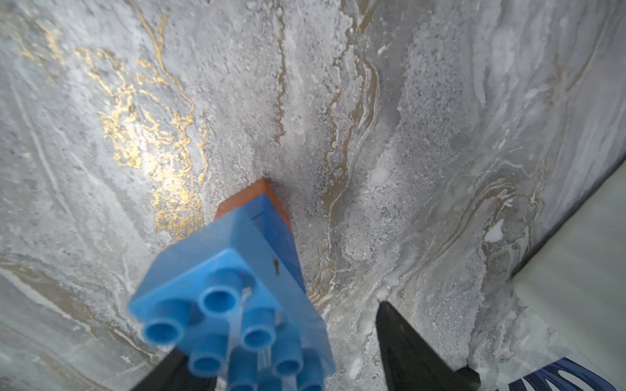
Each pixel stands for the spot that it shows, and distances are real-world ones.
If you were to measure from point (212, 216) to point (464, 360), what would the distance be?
1.117ft

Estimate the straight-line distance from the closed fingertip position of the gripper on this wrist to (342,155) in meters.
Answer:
0.084

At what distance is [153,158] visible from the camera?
0.374 ft

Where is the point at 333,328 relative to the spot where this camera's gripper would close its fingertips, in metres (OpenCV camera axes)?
(0.027, 0.066, 0.103)

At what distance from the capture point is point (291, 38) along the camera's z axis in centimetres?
10.5

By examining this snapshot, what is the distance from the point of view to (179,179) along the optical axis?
0.397ft

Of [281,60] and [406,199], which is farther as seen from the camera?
[406,199]

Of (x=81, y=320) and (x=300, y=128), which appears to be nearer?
(x=300, y=128)

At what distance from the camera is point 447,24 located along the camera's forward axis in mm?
117

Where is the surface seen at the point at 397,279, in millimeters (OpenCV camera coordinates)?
(82, 71, 189)

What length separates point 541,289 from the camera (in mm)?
189

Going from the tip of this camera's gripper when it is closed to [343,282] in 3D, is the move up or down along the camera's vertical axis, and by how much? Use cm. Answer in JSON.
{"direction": "down", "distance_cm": 1.9}

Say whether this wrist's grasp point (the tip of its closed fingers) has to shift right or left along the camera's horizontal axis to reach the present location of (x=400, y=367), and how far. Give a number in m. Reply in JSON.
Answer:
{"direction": "right", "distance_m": 0.033}

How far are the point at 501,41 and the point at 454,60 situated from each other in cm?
3.0

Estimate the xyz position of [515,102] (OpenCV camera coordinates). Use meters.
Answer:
(0.139, -0.055, 0.143)

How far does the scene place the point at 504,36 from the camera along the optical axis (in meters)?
0.125

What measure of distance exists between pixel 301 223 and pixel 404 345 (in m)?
0.088

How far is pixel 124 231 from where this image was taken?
12.6 centimetres

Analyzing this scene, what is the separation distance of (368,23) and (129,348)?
251 mm

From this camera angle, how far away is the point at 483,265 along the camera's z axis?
0.206 m

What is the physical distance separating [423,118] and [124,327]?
23.9 cm

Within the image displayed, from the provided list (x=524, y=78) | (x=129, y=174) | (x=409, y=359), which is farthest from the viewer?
(x=524, y=78)

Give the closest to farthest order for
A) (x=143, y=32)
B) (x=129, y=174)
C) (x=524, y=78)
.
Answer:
(x=143, y=32)
(x=129, y=174)
(x=524, y=78)

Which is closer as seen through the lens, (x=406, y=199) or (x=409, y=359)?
(x=409, y=359)

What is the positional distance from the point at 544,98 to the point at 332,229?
165mm

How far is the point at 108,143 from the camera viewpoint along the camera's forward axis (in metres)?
0.107

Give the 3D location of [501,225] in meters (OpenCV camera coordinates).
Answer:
(0.171, 0.028, 0.188)
